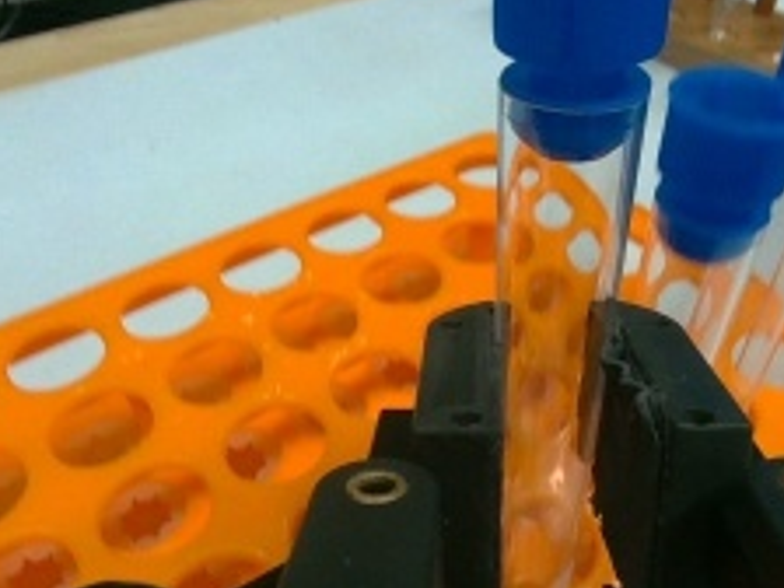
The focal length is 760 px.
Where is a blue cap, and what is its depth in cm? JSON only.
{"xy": [740, 117], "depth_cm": 8.5}
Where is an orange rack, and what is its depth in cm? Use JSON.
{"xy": [106, 442], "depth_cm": 14.0}
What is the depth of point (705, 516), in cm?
6.9
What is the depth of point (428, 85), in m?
0.336
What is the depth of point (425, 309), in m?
0.162
